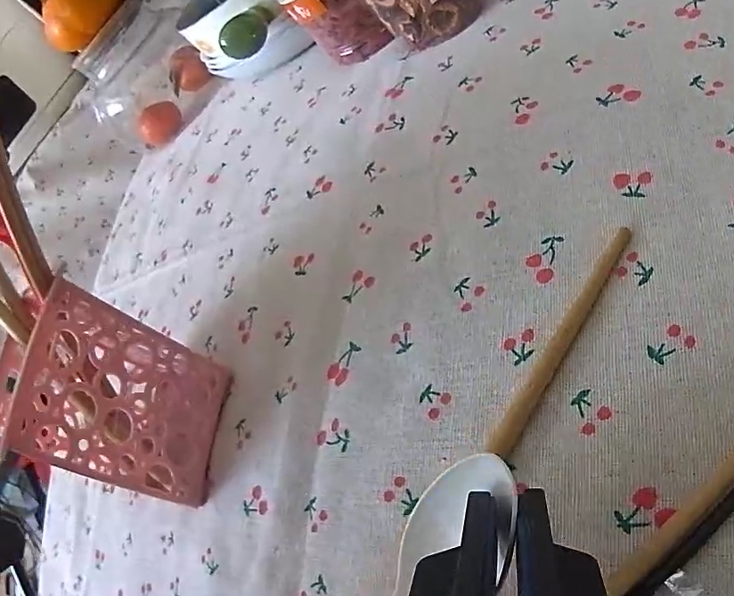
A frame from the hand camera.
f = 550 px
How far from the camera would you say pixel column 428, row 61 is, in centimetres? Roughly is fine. 28 cm
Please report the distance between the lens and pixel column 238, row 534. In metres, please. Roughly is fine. 0.21 m
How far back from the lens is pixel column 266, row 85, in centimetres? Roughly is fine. 39 cm
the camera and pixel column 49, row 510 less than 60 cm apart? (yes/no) Yes
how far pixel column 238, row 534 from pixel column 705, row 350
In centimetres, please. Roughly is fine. 19 cm
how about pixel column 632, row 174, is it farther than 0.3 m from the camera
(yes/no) No
